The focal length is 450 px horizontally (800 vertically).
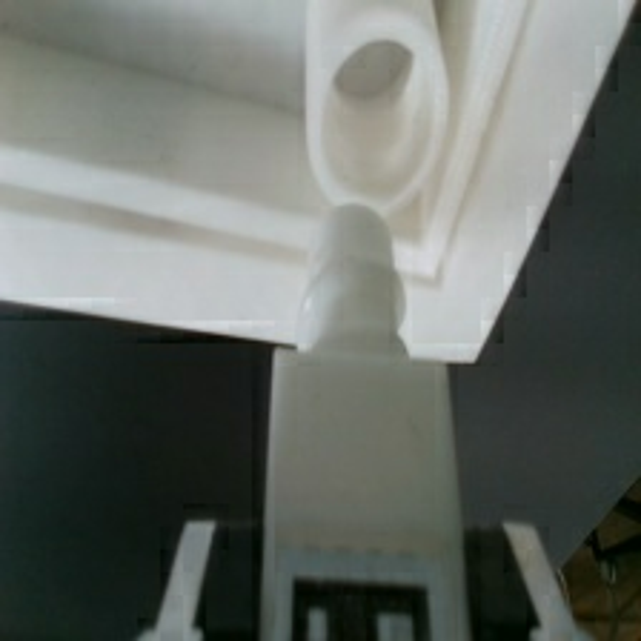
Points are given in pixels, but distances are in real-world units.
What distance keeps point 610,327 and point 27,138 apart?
209 millimetres

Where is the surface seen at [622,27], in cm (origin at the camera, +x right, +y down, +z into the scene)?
(6.4, -3.5, 9.7)

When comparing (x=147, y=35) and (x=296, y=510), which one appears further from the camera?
(x=147, y=35)

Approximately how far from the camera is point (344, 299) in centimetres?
8.4

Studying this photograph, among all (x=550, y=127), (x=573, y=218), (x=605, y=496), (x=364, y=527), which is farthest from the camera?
(x=605, y=496)

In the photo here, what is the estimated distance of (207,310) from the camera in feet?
0.432

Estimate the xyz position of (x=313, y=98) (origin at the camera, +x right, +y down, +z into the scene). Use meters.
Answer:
(-0.003, -0.029, 0.107)

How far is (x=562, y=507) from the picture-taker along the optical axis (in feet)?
0.853

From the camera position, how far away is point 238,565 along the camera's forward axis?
0.078 metres

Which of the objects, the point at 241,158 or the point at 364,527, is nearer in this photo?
the point at 364,527

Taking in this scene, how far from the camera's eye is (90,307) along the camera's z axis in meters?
0.130

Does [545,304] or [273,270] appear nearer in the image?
[273,270]

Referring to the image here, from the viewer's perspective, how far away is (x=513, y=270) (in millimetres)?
130

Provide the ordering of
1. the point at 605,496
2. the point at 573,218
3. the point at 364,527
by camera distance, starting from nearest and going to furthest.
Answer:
the point at 364,527 < the point at 573,218 < the point at 605,496

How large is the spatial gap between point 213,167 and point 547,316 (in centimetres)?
13.9

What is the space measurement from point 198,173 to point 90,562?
0.209 metres

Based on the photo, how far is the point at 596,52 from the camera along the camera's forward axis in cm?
10.0

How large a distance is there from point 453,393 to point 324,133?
0.391 ft

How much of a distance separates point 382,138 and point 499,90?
30mm

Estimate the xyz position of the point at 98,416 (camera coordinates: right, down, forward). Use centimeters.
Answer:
(-10.2, 2.5, 20.4)

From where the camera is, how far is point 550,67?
102 mm

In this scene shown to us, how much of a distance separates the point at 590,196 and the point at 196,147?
132 mm

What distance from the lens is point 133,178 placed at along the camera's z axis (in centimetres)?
11.2
